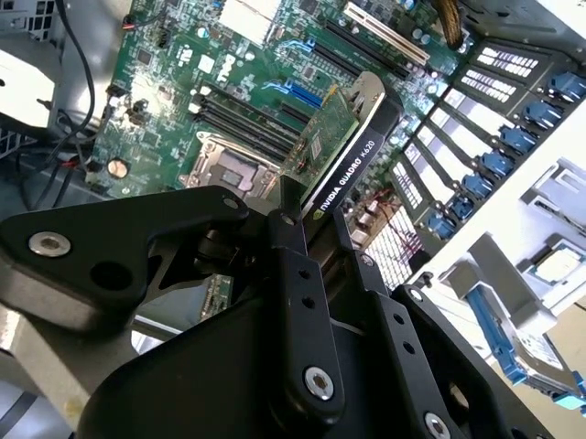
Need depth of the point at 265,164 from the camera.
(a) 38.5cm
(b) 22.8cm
a
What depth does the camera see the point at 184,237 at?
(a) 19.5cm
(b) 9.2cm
b
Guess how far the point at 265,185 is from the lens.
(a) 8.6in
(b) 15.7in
b
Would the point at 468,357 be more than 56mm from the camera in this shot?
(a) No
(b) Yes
b
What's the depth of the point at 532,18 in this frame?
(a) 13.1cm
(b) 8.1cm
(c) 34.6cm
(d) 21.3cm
d
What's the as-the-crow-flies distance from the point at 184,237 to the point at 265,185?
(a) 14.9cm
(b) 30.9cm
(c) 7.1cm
b
